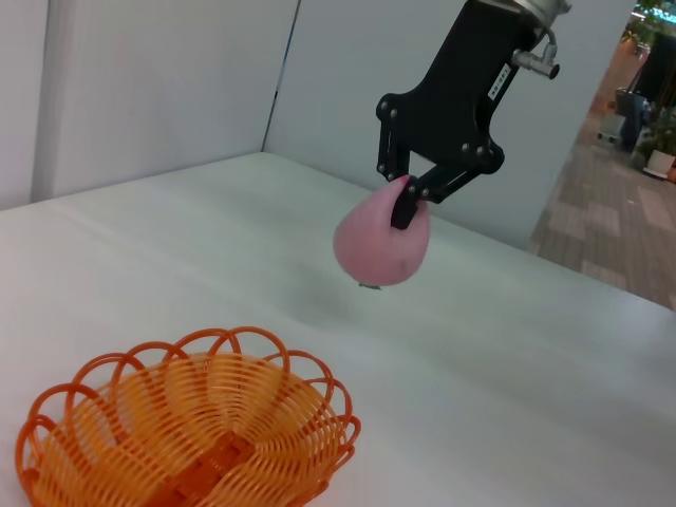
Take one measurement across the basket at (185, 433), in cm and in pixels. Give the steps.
Actual size: about 15.9 cm
Opposite edges: (27, 417), (355, 417)
Size in the image = 355 - 27 = 328 px
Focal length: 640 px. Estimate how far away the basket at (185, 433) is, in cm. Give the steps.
Distance = focal length * actual size / size in the image = 640 * 15.9 / 328 = 31.0 cm
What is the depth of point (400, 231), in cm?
42.3
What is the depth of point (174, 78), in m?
0.67
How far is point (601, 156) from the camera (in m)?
5.04
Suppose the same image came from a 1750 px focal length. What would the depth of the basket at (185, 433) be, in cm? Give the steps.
Distance = focal length * actual size / size in the image = 1750 * 15.9 / 328 = 84.8 cm
